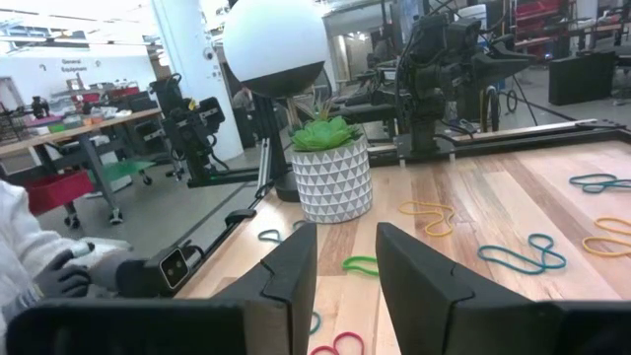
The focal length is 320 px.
The spot at pixel [358, 40] is at a depth of 13.8 feet.
Relative to the camera, the spot at pixel [113, 90] is deeper than the spot at pixel [274, 55] by 12.7 feet.
Of the two, the spot at pixel [63, 124] and the spot at pixel [282, 75], the one nearest the camera is the spot at pixel [282, 75].
The spot at pixel [40, 136] and the spot at pixel [282, 75] are 10.0 feet apart.
The distance separating the spot at pixel [274, 55] and the spot at pixel [113, 90] is roughly 16.0 feet.
